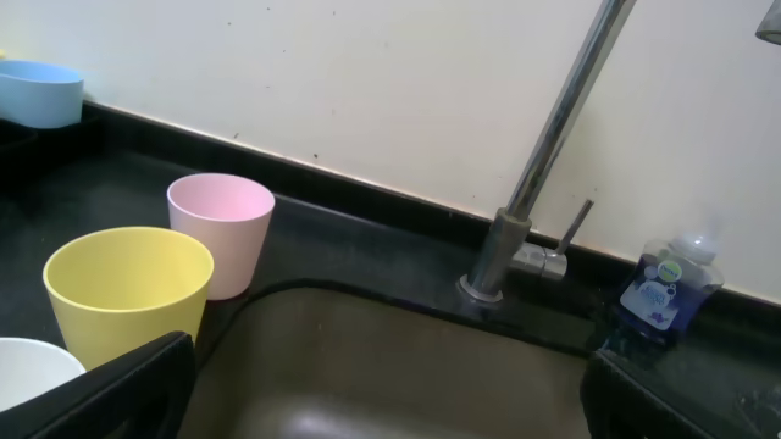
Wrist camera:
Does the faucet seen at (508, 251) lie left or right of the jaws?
right

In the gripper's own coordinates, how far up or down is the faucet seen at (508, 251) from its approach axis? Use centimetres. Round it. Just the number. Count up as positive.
-15

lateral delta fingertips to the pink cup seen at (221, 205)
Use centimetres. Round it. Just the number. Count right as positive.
-15

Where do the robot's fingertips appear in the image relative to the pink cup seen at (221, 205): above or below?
below

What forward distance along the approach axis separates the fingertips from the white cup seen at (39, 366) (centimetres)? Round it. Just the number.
7

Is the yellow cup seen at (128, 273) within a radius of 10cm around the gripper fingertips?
no

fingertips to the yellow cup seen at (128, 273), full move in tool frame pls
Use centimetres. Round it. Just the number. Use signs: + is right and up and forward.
(-17, -7, 13)

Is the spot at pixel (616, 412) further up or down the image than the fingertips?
down

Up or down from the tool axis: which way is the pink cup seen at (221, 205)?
down

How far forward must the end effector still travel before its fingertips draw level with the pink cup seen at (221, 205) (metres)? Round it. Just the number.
0.23

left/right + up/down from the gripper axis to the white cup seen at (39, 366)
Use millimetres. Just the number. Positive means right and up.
(-176, -80)

